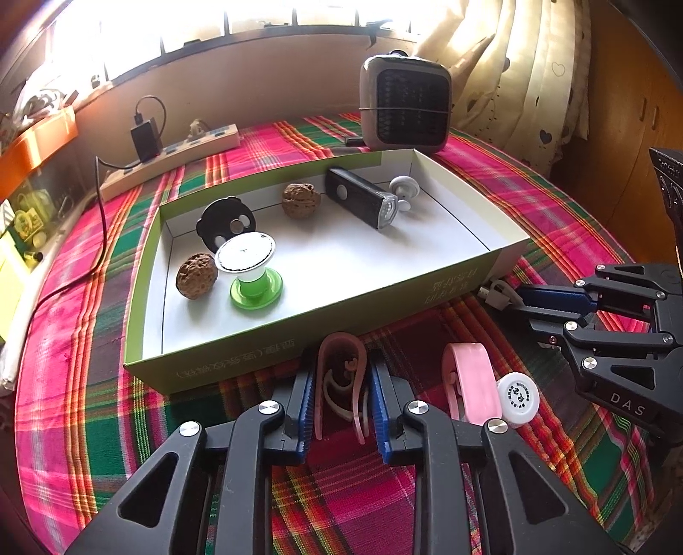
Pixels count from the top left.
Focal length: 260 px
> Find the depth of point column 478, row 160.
Approx. 32.2 cm.
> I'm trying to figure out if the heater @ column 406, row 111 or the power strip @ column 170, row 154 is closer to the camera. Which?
The heater.
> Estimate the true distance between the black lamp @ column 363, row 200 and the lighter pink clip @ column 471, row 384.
Approx. 14.7 cm.
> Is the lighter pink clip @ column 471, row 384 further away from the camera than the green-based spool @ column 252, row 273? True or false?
False.
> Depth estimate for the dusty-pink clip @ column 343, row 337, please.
Approx. 11.9 cm.
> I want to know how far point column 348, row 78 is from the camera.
Approx. 44.4 cm.
